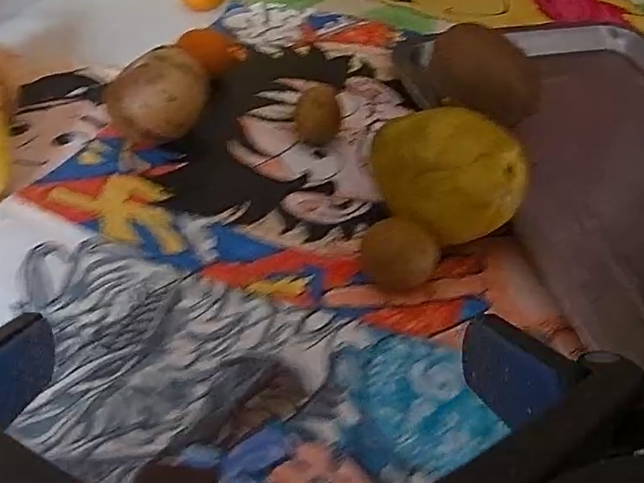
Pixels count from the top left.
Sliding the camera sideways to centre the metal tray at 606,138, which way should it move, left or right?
right
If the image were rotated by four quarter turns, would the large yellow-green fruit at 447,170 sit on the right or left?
right
